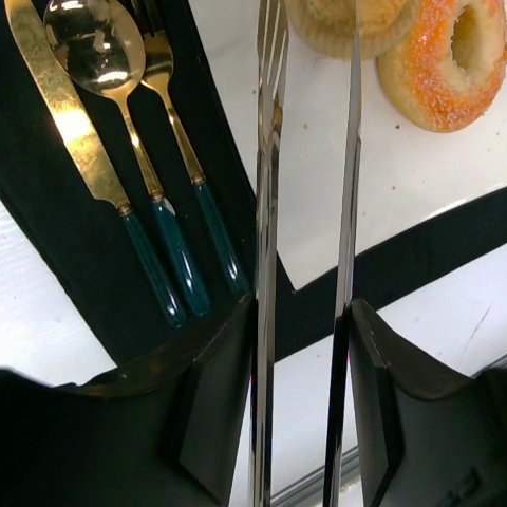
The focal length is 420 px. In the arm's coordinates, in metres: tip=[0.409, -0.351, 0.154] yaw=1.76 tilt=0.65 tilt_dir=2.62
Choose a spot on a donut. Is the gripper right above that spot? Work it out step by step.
Donut: at (442, 76)
Spot straight below the gripper: (220, 214)
Gap right in the image ≈ 0.124 m
Gap up in the image ≈ 0.076 m
Image right, in the arm's axes = (cos(yaw), sin(yaw)) = (cos(1.76), sin(1.76)) = (-0.188, 0.982)
Image up, in the arm's axes = (-sin(yaw), cos(yaw)) = (-0.982, -0.188)
Move = gap right × image right + gap up × image up = 0.124 × (-0.188, 0.982) + 0.076 × (-0.982, -0.188) = (-0.098, 0.107) m
New position = tip + move = (0.409, -0.351) + (-0.098, 0.107) = (0.311, -0.244) m
Distance to move = √((-0.098)² + 0.107²) = 0.145 m
Lined up (within 0.02 m)? 0.145 ≥ 0.02, so no
